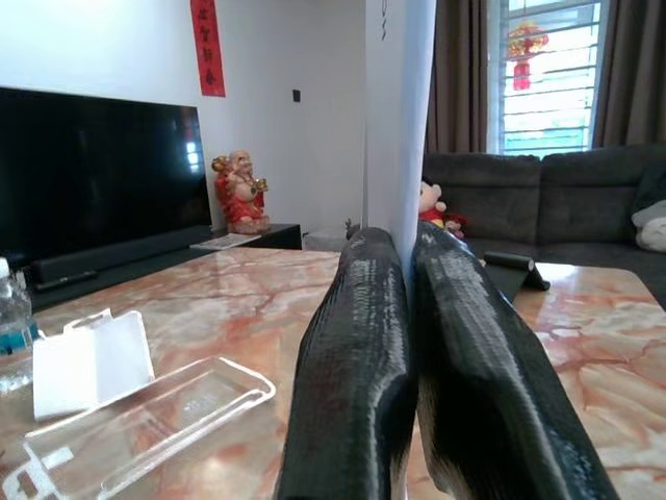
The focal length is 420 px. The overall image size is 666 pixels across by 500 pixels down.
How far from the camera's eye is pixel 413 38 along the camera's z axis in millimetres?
72

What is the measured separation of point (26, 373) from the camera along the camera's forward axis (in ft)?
1.389

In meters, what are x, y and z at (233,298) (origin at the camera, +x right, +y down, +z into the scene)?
(-0.154, 0.085, 0.657)

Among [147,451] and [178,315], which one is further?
[178,315]

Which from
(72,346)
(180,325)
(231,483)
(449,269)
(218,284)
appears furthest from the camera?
(218,284)

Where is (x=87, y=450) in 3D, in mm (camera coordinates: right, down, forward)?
(-184, 156, 316)

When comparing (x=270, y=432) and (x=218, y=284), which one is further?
(x=218, y=284)

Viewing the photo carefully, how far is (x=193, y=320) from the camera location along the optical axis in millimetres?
574

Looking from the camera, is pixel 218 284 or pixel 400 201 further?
pixel 218 284

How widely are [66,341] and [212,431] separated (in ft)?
0.615

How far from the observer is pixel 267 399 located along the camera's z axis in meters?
0.361

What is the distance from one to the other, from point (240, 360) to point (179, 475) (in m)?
0.161

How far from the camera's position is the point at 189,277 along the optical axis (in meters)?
0.805

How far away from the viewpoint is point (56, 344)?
1.315 ft

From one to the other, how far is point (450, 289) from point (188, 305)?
626 mm

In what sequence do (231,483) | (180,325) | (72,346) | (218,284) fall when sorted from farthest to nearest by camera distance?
(218,284) > (180,325) > (72,346) > (231,483)

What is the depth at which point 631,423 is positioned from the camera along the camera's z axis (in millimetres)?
315

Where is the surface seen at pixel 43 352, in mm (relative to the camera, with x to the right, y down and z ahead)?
(-271, 102, 392)

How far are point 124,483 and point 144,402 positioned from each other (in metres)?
0.101

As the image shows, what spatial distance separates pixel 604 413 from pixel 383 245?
34.7 cm

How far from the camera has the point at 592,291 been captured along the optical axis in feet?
1.919

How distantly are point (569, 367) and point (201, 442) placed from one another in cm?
33.3

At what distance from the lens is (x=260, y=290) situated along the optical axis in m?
0.689
